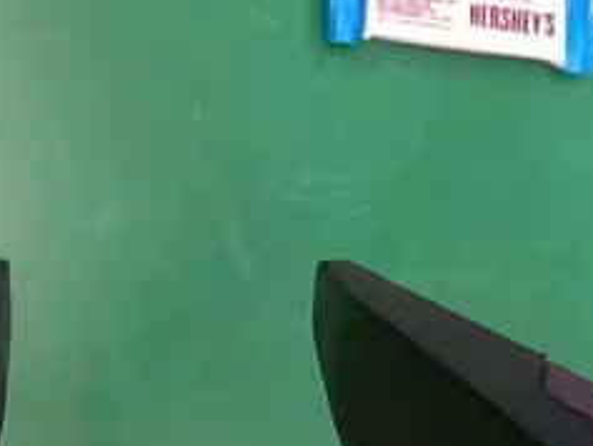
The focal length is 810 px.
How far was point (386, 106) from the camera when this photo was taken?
29.5 cm

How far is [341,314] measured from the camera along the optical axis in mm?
103

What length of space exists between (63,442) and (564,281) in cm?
17.5

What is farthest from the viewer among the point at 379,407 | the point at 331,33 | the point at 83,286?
the point at 331,33

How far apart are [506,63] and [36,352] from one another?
19.1 centimetres

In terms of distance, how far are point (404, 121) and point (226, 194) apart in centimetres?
6.8

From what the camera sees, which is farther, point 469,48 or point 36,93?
point 469,48

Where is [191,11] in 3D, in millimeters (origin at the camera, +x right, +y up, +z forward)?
(-37, 74, 281)

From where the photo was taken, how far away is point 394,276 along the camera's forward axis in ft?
0.947

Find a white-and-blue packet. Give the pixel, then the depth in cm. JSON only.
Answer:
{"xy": [466, 3], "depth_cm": 29.6}

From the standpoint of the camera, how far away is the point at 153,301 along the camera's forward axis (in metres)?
0.267

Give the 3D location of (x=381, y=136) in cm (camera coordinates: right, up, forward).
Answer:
(2.8, 3.0, 29.3)

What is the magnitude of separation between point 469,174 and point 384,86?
42 mm

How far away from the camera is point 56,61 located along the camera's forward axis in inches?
10.52

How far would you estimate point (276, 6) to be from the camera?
0.290 m

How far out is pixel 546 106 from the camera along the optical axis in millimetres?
310

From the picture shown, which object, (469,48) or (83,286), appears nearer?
(83,286)

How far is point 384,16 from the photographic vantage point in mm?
288
